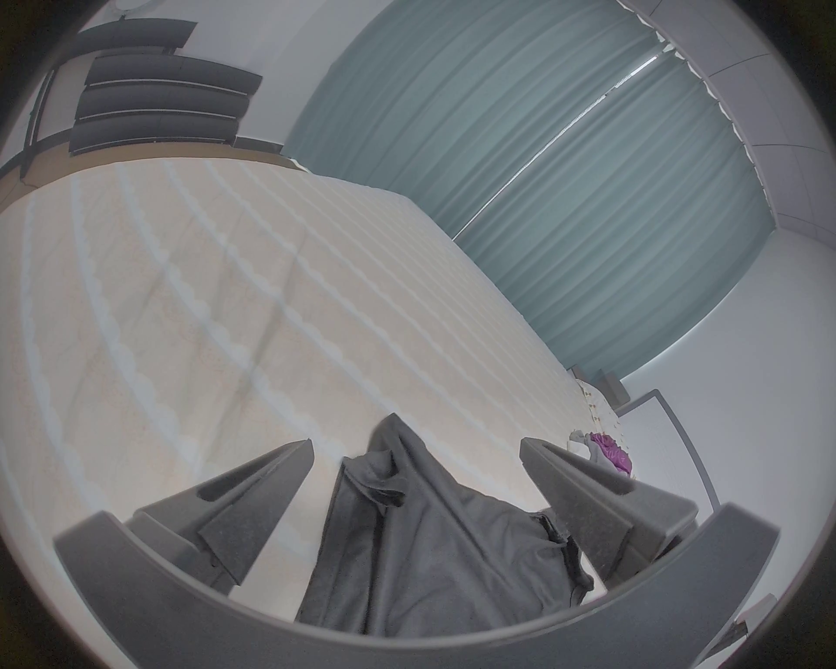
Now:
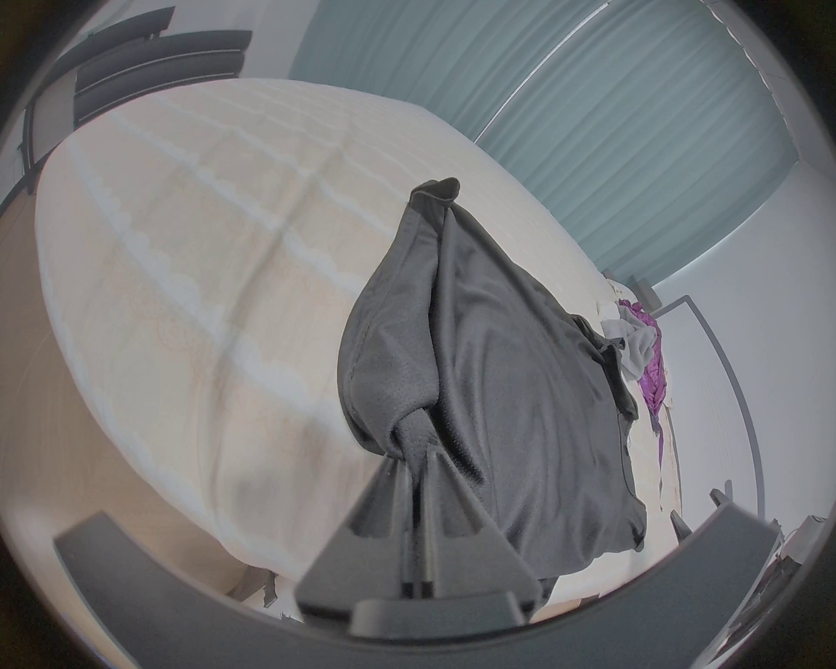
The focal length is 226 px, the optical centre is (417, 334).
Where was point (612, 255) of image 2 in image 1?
[583, 352]
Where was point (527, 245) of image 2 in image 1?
[499, 422]
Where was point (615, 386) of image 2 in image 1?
[572, 568]
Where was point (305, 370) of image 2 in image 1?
out of view
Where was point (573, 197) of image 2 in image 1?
[548, 296]
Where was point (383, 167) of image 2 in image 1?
[316, 381]
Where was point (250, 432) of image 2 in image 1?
out of view
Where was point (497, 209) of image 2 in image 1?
[470, 373]
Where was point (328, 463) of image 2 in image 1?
out of view
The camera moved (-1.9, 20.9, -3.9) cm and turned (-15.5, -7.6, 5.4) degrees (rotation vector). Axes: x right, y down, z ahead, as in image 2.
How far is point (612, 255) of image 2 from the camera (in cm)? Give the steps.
In image 1: (583, 352)
Lens distortion: too large to triangulate
Depth by eye ≈ 128.0 cm
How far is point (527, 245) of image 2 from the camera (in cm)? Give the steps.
In image 1: (499, 422)
Lens distortion: too large to triangulate
Depth by eye ≈ 39.8 cm
